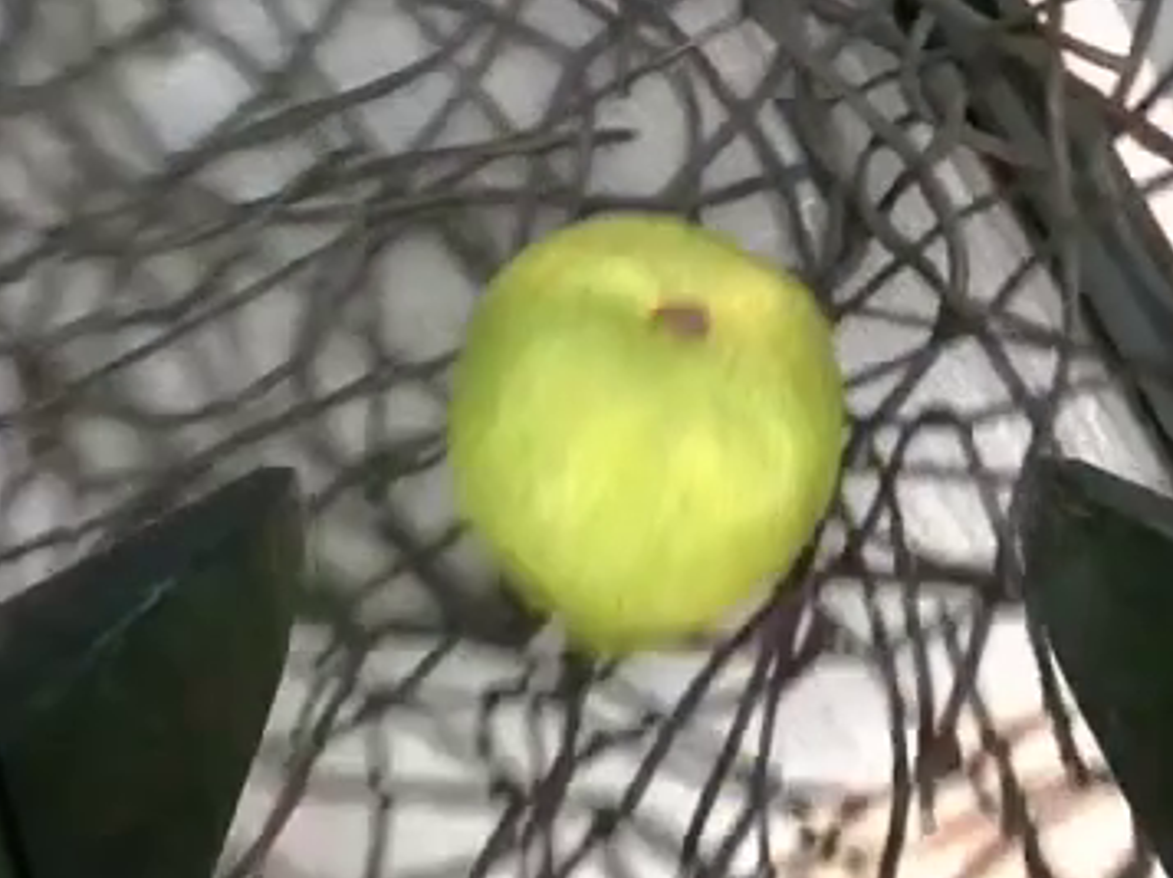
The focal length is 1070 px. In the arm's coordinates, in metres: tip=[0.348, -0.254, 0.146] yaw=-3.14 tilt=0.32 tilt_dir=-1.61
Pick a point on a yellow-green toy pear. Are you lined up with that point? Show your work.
Yellow-green toy pear: at (645, 429)
Spot straight below the gripper: (608, 415)
Error right in the picture ≈ 0.006 m
Error up in the picture ≈ -0.002 m
Picture right, in the arm's axes = (cos(yaw), sin(yaw)) = (cos(-3.14), sin(-3.14)) = (-1.000, -0.002)
Picture up, in the arm's axes = (-sin(yaw), cos(yaw)) = (0.002, -1.000)
Move = error right · picture right + error up · picture up = 0.006 · (-1.000, -0.002) + (-0.002) · (0.002, -1.000) = (-0.006, 0.002) m
Goal = tip + move = (0.348, -0.254) + (-0.006, 0.002) = (0.342, -0.252) m
Length of the move = √((-0.006)² + 0.002²) = 0.006 m
Lined up (within 0.02 m)? 0.006 < 0.02, so yes
